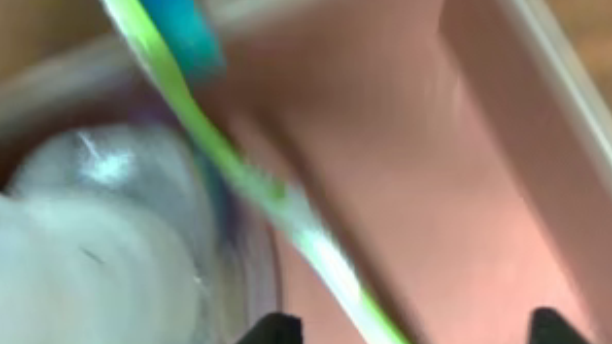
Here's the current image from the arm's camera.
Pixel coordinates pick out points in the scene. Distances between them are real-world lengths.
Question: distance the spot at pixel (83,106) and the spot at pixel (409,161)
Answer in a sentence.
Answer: I get 11.5 cm.

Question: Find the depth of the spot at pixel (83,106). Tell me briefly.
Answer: About 18.8 cm.

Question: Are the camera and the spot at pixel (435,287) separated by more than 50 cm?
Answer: no

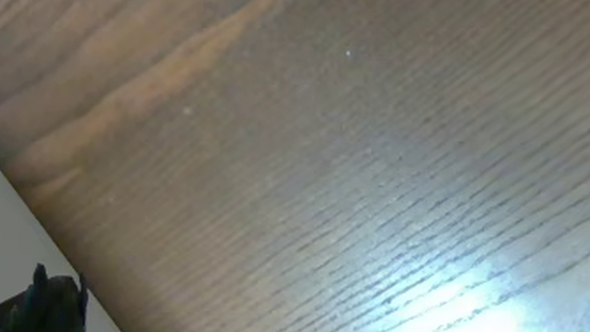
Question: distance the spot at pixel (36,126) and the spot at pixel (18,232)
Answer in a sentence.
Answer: I get 5.1 cm.

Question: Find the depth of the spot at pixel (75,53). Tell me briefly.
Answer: About 28.0 cm.

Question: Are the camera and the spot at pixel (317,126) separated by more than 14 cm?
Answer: yes

